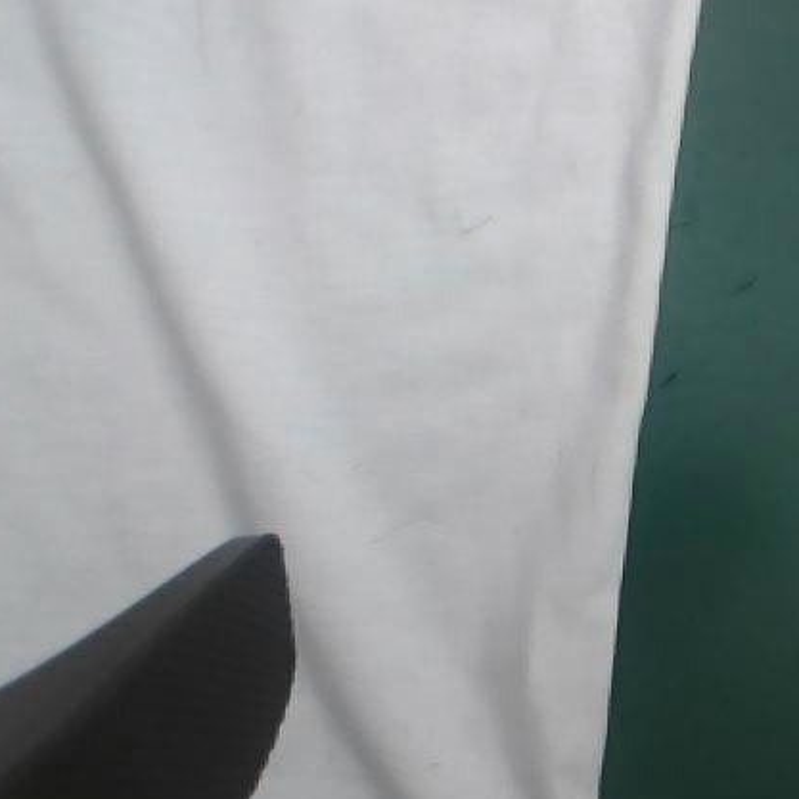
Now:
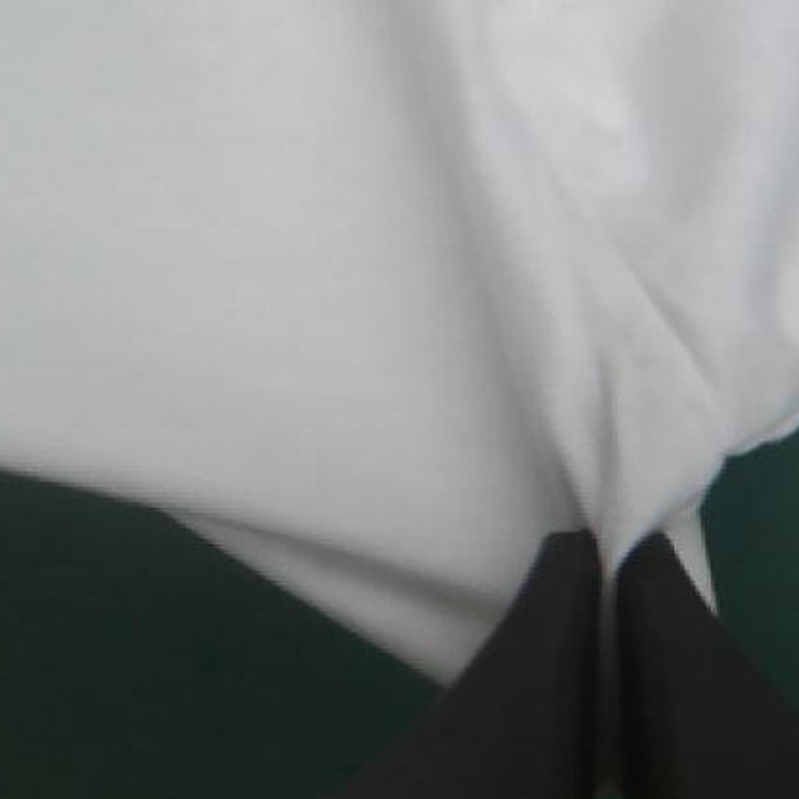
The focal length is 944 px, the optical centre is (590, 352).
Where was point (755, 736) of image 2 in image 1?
on the gripper
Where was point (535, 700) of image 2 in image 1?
on the gripper
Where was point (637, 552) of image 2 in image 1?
on the gripper
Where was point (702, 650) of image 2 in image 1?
on the gripper
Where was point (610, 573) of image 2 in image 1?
on the gripper
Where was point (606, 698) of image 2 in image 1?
on the gripper
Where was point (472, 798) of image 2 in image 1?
on the gripper
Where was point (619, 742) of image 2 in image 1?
on the gripper
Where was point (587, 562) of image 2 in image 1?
on the gripper
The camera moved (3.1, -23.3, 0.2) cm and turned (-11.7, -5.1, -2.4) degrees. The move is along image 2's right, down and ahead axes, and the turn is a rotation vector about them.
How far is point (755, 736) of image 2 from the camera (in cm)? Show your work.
In image 1: it moves with the camera, so can't triangulate
Depth by eye: about 7.5 cm
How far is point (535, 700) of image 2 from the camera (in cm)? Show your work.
In image 1: it moves with the camera, so can't triangulate
Depth by eye: about 8.1 cm
